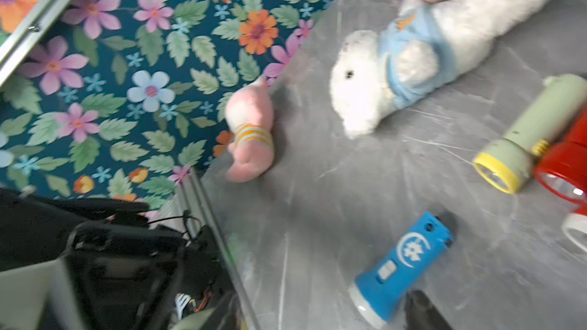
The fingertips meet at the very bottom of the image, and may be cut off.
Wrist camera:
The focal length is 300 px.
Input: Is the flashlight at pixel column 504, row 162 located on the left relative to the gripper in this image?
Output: Nope
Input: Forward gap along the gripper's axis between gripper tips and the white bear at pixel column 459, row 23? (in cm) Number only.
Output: 28.9
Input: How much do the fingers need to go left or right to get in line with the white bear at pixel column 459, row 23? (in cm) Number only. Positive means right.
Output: 15.5
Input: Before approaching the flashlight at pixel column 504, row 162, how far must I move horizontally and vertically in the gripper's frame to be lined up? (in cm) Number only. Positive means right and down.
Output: (17.3, 6.0)
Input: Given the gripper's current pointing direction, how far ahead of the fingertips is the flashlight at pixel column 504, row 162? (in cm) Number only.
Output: 18.1
